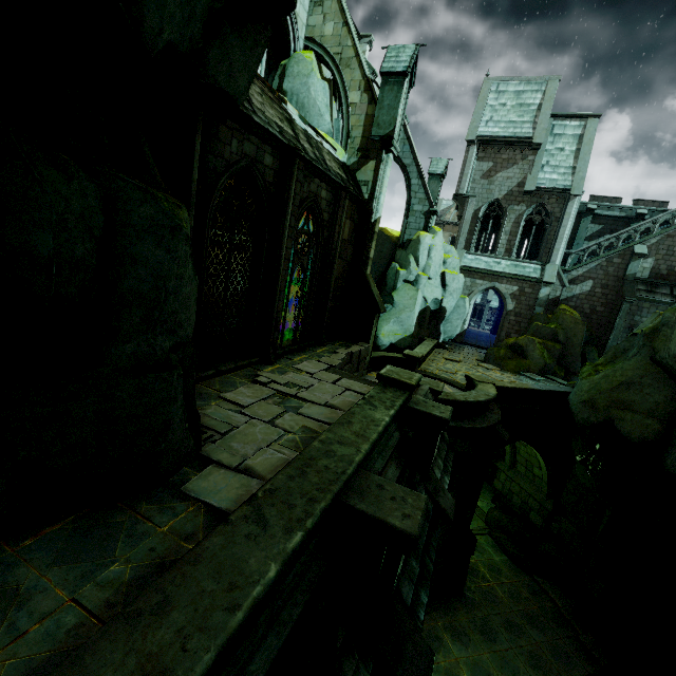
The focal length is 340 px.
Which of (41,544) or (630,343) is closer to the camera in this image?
(41,544)

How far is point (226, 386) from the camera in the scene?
7734 millimetres

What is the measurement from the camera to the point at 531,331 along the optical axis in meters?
23.5

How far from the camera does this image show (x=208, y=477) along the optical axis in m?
4.63

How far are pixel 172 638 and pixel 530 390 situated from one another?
55.6ft

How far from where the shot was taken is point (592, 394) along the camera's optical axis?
1412 centimetres

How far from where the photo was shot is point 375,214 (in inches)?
547

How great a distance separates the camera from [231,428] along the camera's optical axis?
6004 mm

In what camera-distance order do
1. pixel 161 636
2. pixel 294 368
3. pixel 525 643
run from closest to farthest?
1. pixel 161 636
2. pixel 294 368
3. pixel 525 643

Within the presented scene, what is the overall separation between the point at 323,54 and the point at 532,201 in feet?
65.1

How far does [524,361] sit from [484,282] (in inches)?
330

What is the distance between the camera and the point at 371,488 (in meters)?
4.71

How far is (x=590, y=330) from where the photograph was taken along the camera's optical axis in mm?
25828

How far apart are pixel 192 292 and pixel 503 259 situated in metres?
27.8

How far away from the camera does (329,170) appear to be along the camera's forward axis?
1104 centimetres

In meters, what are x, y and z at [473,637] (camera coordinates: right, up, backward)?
(5.06, -11.16, -12.59)

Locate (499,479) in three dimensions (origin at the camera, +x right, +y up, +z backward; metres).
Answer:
(10.06, -8.81, -21.11)

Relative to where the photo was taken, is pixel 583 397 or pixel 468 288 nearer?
pixel 583 397

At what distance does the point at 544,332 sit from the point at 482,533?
1369 centimetres

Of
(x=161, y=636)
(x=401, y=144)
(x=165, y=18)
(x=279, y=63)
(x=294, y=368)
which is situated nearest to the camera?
(x=161, y=636)

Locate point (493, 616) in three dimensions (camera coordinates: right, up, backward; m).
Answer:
(6.25, -11.17, -13.56)

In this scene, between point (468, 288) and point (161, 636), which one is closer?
point (161, 636)

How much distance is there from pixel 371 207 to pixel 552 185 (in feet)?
63.8
